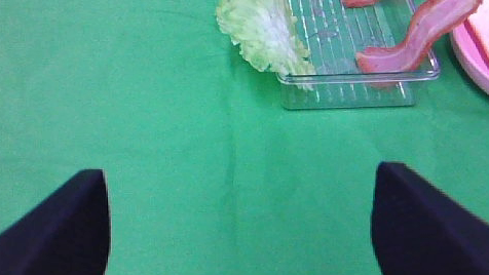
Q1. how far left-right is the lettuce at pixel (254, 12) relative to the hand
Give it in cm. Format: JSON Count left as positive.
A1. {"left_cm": -2.0}

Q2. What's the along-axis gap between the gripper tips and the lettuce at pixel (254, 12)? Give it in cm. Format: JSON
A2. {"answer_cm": 32.8}

